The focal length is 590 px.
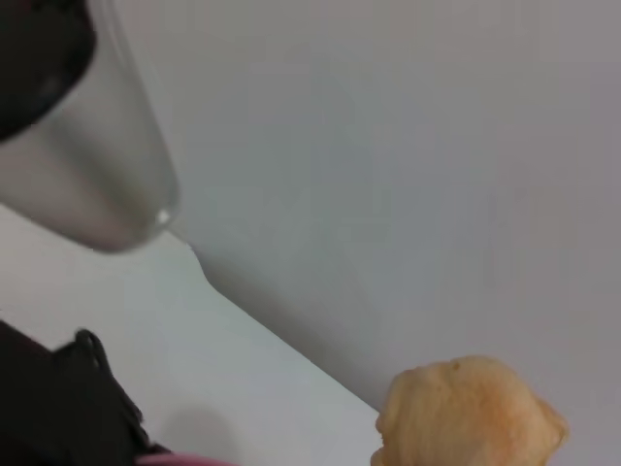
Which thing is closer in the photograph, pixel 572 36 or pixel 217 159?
pixel 572 36

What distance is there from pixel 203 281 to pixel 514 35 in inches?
12.59

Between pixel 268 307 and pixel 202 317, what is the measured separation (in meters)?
0.063

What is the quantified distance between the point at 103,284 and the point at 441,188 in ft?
0.906

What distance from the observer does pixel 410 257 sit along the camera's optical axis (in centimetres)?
42.2

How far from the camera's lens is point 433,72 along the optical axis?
0.366 metres

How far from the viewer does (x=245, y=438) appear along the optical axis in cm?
41.2

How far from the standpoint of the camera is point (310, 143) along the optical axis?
16.92 inches

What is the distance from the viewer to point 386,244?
1.404 feet

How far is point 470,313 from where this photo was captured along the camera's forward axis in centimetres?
41.2

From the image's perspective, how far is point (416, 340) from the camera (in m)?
0.448

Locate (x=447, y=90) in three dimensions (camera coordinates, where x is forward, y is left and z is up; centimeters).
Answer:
(36.6, -8.1, 8.9)

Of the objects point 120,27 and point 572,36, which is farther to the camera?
point 120,27

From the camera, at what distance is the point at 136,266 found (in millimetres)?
503

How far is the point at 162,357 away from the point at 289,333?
121 millimetres

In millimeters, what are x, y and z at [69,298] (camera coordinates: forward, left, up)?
(452, 189, -49)

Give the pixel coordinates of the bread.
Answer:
[466,413]
